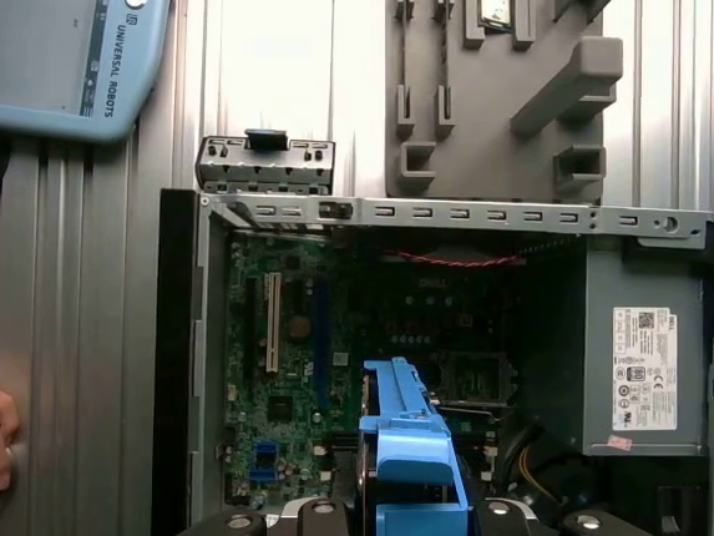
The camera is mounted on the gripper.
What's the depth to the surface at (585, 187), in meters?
0.463
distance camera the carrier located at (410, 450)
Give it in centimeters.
11.7
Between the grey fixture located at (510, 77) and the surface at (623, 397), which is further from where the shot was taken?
grey fixture located at (510, 77)
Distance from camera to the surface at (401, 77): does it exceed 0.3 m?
Yes
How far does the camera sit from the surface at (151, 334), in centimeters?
45.1
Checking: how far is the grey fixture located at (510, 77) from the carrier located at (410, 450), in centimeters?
43.5
